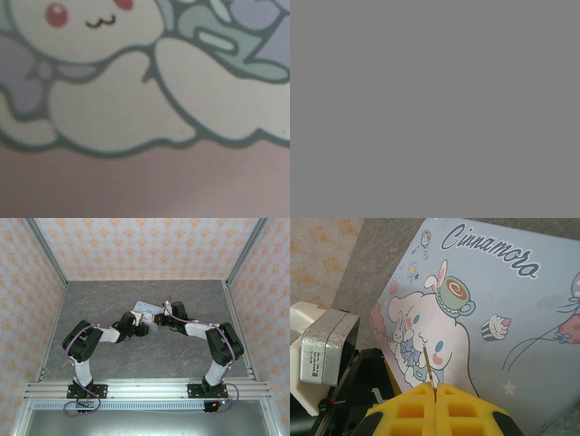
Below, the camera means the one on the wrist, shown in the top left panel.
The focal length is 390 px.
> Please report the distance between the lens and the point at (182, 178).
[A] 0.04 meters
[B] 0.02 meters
A
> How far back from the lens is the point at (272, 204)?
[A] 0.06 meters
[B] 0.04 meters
B
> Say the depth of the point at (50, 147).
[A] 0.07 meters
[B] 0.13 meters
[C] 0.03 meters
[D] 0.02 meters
C
